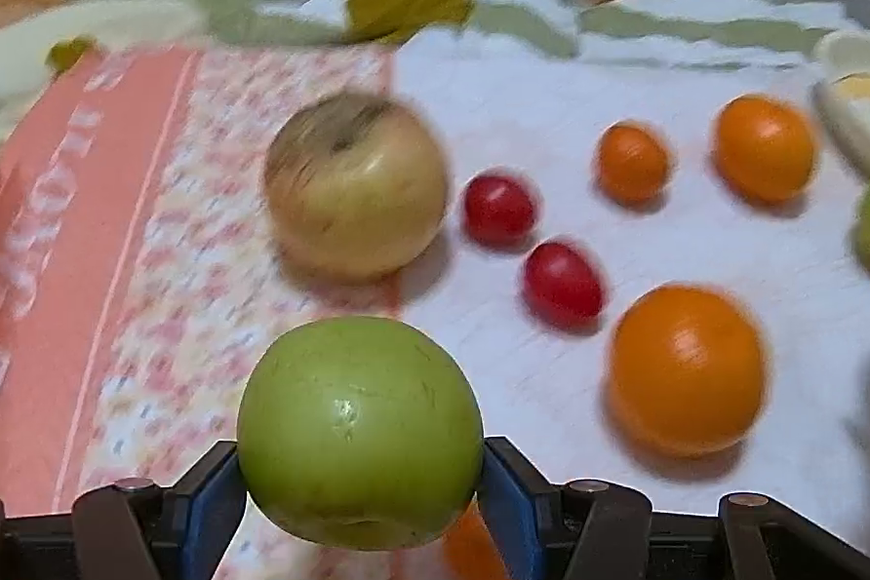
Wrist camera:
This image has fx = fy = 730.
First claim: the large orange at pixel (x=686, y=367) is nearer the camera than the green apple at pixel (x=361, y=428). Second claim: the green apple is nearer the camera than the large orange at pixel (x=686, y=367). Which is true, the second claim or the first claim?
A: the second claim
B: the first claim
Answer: A
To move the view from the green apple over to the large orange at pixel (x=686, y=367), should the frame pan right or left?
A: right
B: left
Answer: A
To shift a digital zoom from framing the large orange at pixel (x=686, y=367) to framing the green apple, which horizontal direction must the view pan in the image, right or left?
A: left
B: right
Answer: A
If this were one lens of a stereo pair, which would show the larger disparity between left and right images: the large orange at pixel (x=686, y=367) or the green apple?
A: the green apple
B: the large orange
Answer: A
